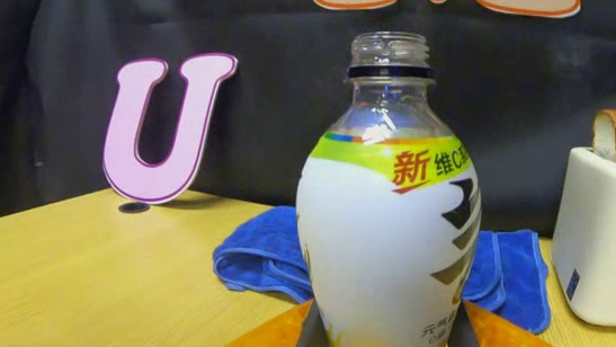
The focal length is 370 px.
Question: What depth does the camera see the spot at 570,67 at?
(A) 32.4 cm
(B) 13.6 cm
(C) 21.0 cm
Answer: (A)

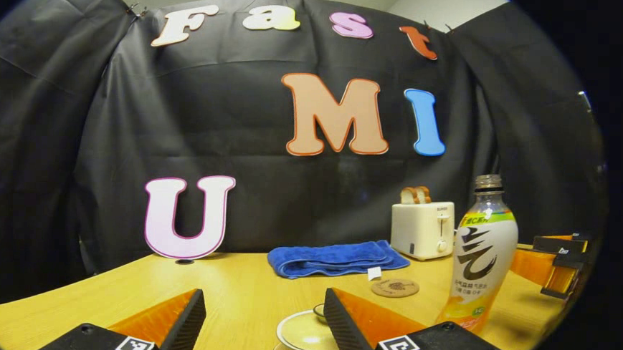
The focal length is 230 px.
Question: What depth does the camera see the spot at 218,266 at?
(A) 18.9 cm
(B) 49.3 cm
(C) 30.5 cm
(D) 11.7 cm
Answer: (B)

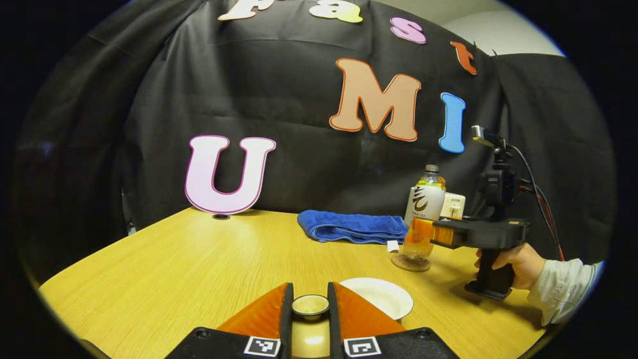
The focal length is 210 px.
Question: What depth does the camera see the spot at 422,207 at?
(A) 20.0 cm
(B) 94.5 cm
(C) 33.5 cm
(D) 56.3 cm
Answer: (C)

